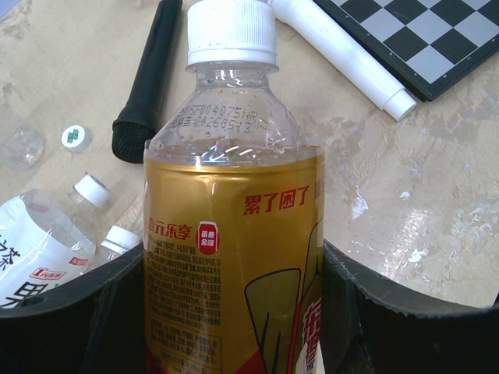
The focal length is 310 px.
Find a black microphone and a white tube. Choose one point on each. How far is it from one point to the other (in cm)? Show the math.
Black microphone: at (148, 86), depth ≈ 33.2 cm
White tube: at (343, 54), depth ≈ 32.7 cm
Gap in the image plane ≈ 21.5 cm
Depth gap = 33.2 - 32.7 = 0.5 cm
Total distance = sqrt(gap in the image plane^2 + depth gap^2) = sqrt(21.5^2 + 0.5^2) = 21.5 cm
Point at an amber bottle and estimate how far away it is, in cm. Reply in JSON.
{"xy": [234, 257], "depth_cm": 8.6}
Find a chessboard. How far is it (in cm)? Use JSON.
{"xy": [421, 31], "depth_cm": 33.3}
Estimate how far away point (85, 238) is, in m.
0.308
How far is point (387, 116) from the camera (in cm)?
32.9
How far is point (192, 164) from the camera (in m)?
0.084
